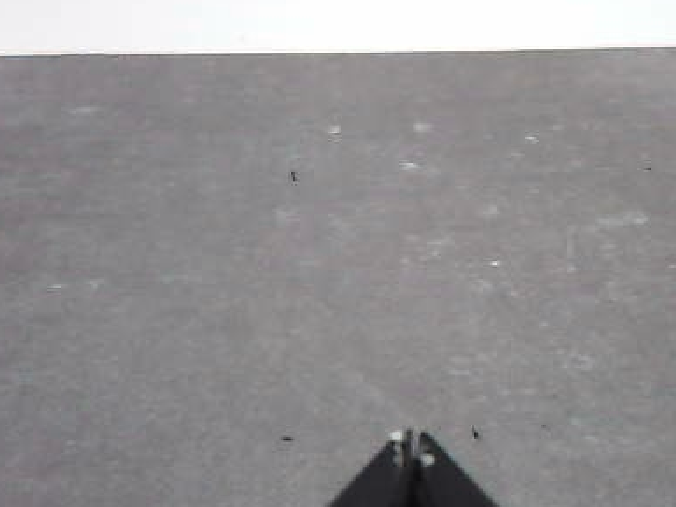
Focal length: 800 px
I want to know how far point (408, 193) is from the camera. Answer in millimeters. Around 497 mm.
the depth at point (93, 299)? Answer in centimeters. About 39.9 cm from the camera.
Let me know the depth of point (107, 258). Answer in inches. I'd say 17.1 in.
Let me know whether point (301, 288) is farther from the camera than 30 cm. yep
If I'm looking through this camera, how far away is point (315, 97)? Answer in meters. Roughly 0.654 m.
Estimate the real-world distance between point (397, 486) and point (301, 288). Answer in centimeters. Close to 29.6 cm.
